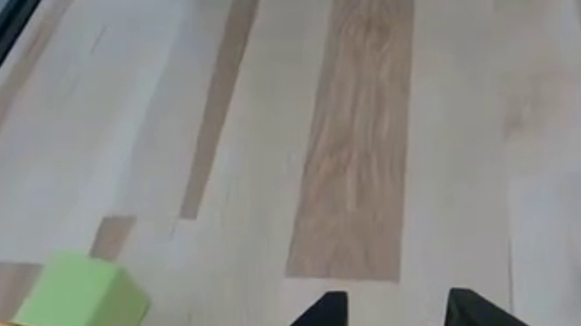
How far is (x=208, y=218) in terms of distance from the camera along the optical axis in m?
0.255

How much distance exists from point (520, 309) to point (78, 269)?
16.4 cm

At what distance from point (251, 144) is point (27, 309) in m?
0.120

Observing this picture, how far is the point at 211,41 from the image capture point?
0.332m

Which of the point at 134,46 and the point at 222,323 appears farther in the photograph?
the point at 134,46

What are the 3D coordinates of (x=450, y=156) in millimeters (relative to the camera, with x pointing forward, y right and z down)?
(255, 72, -3)

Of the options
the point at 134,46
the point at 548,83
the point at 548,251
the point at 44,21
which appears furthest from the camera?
the point at 44,21

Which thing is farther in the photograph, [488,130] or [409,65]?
[409,65]

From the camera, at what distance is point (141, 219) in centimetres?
26.1

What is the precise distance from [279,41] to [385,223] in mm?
133

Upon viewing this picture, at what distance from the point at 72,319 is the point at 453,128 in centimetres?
17.9

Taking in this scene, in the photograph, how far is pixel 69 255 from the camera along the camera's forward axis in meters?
0.218

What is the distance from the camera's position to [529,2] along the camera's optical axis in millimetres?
312

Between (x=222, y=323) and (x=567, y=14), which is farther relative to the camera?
(x=567, y=14)

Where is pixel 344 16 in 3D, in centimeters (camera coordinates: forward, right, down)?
(32.8, 3.1, -8.1)

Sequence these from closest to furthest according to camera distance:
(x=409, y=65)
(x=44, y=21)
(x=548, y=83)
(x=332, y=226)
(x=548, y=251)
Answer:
1. (x=548, y=251)
2. (x=332, y=226)
3. (x=548, y=83)
4. (x=409, y=65)
5. (x=44, y=21)

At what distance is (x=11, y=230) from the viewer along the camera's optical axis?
26.9 centimetres

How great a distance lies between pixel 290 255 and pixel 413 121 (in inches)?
3.50

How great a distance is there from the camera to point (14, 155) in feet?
0.982

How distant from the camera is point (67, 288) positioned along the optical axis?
21.0cm

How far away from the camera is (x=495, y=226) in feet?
0.750

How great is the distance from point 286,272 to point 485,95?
130 millimetres

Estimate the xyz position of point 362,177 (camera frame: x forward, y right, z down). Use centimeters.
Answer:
(25.6, 3.3, 0.7)
